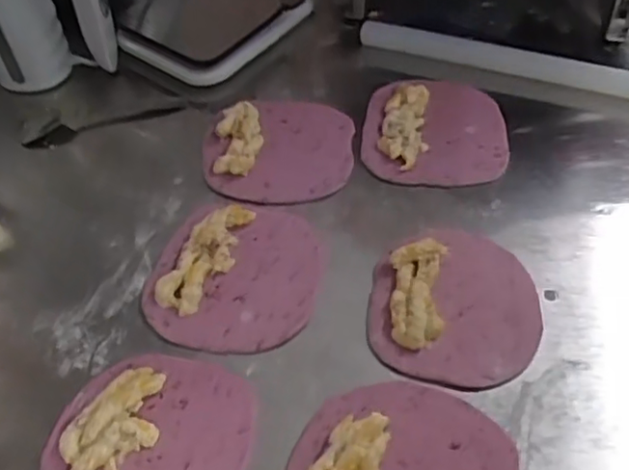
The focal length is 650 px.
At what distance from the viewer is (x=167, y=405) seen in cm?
45.6

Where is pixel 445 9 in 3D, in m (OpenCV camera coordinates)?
(0.155, -0.268, 0.765)

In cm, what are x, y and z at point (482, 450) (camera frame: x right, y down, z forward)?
(11.2, 14.4, 43.2)

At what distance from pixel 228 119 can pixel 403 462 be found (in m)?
0.343

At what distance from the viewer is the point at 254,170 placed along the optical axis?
1.936ft

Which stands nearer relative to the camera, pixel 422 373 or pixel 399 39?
pixel 422 373

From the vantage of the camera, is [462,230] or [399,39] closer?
[462,230]

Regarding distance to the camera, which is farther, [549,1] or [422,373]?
[549,1]

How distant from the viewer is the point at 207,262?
0.520 meters

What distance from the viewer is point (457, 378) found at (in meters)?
0.469

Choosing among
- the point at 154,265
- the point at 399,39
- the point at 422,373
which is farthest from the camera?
the point at 399,39

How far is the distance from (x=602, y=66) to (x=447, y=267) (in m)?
0.290

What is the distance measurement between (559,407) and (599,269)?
5.16 inches

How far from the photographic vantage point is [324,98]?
0.692 m

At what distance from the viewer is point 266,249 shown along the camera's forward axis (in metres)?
0.538

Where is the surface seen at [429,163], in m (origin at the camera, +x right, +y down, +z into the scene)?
(0.106, -0.066, 0.593)

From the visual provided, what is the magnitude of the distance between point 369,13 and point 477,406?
18.36 inches

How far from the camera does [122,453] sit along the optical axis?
1.418 ft

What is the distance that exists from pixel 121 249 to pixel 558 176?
0.401 metres

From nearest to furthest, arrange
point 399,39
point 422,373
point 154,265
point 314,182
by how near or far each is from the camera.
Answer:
point 422,373 < point 154,265 < point 314,182 < point 399,39

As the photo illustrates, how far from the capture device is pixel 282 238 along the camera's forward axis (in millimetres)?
545

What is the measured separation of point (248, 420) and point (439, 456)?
0.132m

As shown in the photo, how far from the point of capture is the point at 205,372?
0.471 meters
